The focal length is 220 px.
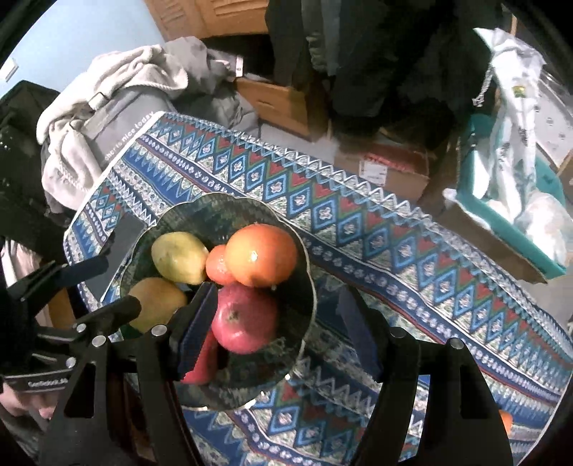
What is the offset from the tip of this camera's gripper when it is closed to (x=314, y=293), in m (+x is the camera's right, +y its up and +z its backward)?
(0.030, -0.015, -0.049)

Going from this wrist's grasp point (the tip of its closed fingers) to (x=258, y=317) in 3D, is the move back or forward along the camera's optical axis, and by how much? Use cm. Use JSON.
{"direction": "forward", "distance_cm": 5.6}

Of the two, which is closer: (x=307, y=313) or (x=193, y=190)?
(x=307, y=313)

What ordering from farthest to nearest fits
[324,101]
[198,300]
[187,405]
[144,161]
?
[324,101]
[144,161]
[187,405]
[198,300]

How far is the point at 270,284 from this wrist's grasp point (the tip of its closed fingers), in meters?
0.063

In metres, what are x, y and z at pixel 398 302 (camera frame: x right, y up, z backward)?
(0.117, -0.068, -0.183)

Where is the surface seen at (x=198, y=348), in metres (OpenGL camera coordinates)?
(-0.033, -0.049, -0.080)

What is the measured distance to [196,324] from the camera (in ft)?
0.269

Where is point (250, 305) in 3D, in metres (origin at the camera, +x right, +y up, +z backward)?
(-0.023, -0.065, -0.187)

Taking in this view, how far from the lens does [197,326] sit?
8.2cm

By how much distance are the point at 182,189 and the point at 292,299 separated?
242mm

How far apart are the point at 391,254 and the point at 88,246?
507mm

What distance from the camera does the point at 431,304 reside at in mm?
184

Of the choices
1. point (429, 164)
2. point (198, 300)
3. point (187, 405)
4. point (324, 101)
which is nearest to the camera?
point (198, 300)

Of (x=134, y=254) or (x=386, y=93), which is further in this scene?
(x=386, y=93)

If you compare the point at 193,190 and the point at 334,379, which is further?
the point at 193,190

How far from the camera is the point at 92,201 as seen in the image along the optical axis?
1.154 feet

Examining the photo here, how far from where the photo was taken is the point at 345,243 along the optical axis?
23.9 cm

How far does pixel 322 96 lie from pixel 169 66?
18.58 inches

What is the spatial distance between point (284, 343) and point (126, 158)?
455 mm

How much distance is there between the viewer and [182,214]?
26.5cm

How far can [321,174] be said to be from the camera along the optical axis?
0.873 feet

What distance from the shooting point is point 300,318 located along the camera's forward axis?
0.596 feet

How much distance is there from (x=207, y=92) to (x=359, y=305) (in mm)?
779

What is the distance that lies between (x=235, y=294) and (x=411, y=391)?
16.8 centimetres

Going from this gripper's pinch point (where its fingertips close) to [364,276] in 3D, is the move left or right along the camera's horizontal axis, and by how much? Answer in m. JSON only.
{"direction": "right", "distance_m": 0.087}

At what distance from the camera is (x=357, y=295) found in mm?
100
